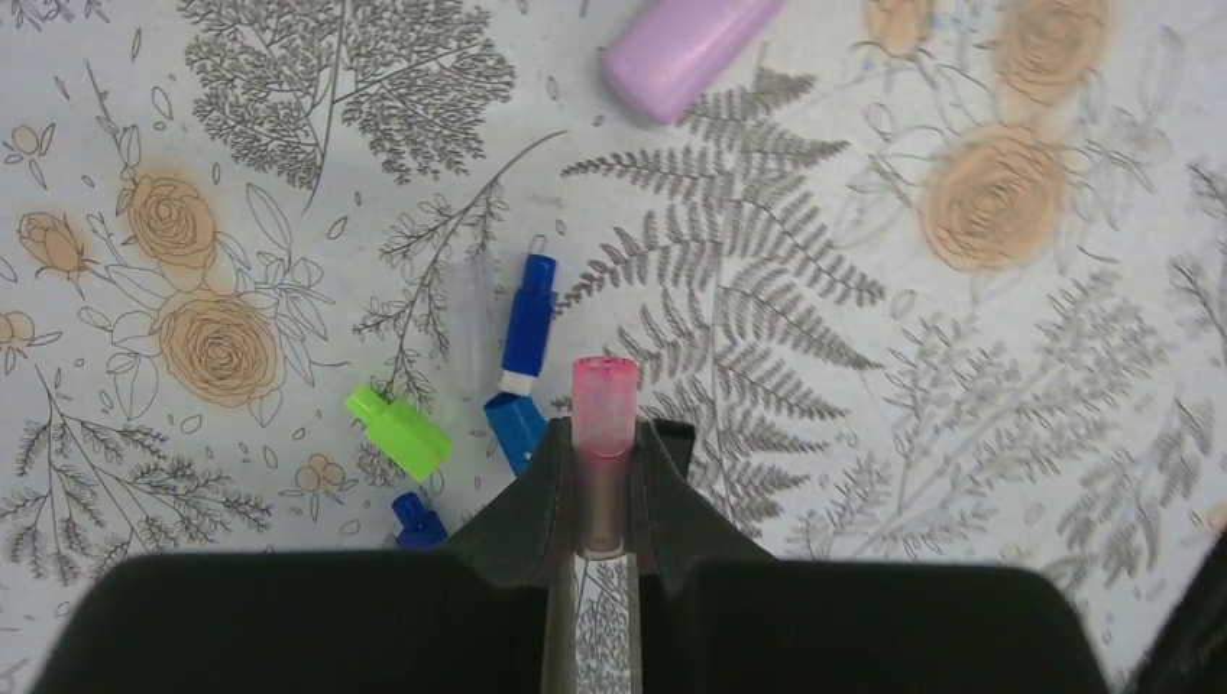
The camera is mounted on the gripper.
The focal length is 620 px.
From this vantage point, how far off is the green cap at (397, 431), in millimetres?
Close to 192 mm.
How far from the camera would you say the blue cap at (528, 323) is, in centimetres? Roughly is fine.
About 18 cm.
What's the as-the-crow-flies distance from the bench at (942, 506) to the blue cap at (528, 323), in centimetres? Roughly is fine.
Somewhere around 15 cm.
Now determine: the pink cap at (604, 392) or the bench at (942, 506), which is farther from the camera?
That's the bench.
